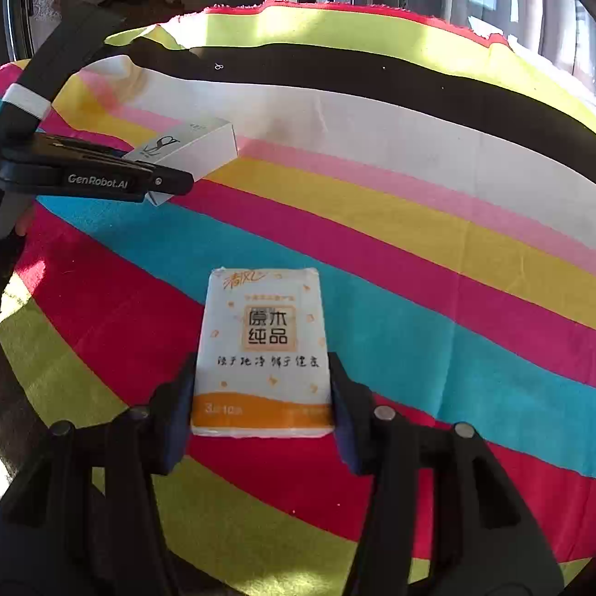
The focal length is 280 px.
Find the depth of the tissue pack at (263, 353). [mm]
~105 mm
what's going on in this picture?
a black gripper is positioned around a white and orange packet on a colorful striped cloth, while another gripper at the upper left is by a small white box.
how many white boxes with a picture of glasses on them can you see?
there's one.
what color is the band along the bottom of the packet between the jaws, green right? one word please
orange
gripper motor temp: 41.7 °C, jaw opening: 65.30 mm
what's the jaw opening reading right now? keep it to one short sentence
the jaw opening reads 65.30 mm.
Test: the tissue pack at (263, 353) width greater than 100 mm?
no
